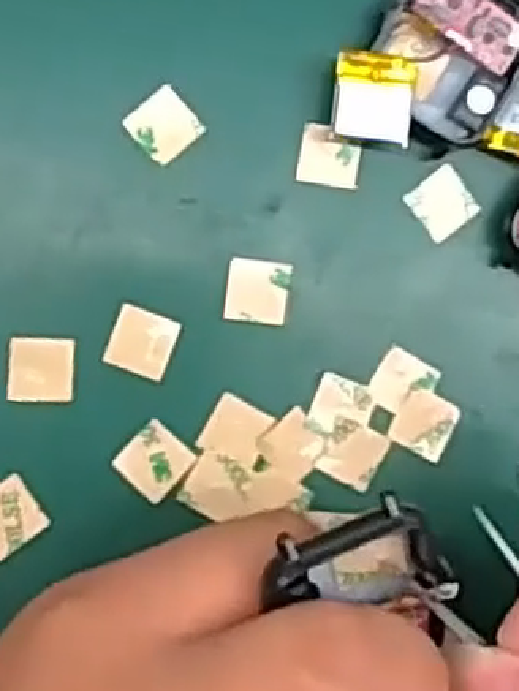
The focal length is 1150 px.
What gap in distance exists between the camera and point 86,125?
283mm

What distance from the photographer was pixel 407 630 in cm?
22.1

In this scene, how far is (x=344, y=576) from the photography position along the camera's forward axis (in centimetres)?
24.5

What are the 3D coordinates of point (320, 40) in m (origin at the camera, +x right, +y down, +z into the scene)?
(0.016, -0.079, 0.291)

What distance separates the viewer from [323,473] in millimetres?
295

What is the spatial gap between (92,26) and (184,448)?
10.8 cm

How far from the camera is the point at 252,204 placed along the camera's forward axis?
0.291m

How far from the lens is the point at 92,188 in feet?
0.930

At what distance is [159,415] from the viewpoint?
0.290 meters

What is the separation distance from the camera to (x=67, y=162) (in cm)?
28.2

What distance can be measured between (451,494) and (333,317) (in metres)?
0.055

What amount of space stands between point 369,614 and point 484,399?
0.327 ft

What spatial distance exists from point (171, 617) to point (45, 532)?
0.240 feet

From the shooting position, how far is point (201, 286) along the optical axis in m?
0.290

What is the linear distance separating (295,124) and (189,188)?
0.105 ft

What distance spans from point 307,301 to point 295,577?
3.37 inches

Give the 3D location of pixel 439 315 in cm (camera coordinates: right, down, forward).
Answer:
(4.7, -0.8, 29.8)

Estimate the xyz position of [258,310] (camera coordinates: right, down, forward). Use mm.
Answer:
(0, -9, 292)
